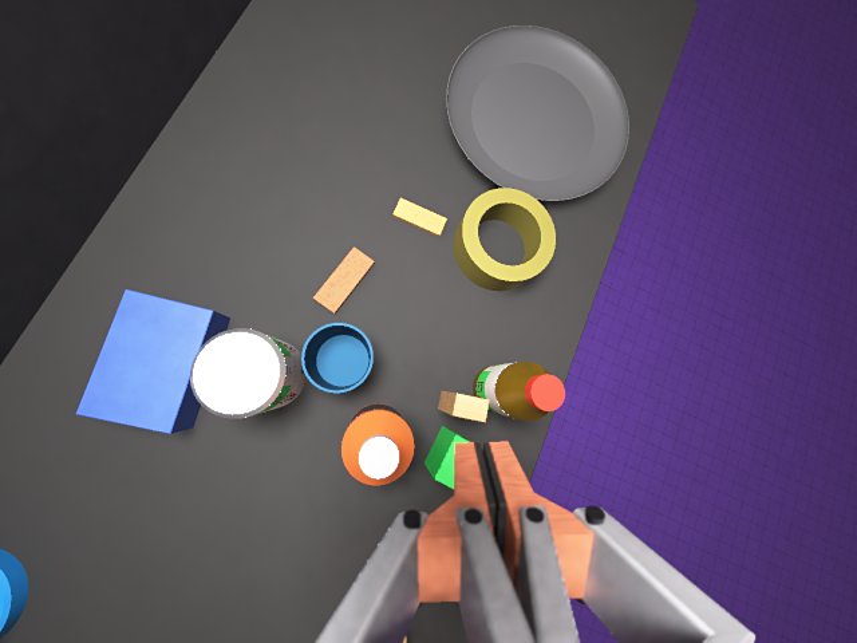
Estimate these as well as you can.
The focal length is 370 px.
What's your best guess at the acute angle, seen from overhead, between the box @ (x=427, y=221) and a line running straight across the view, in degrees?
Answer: 22°
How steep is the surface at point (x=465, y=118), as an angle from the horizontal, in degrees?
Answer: 18°
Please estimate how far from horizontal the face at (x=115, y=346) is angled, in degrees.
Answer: 0°
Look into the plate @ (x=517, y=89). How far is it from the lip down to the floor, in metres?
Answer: 0.021 m
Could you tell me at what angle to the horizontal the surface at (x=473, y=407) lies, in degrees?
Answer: 0°
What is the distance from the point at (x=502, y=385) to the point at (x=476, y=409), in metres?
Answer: 0.035 m
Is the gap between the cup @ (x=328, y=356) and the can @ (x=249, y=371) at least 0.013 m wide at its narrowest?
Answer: no
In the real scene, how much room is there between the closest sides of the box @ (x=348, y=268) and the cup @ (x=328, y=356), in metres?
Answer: 0.023 m
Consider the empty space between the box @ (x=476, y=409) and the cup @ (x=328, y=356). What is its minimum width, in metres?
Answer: 0.085 m
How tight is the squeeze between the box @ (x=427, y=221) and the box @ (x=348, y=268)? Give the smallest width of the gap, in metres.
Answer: 0.062 m
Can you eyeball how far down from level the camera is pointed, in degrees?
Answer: 78°
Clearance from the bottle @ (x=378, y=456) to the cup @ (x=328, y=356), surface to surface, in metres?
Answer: 0.024 m
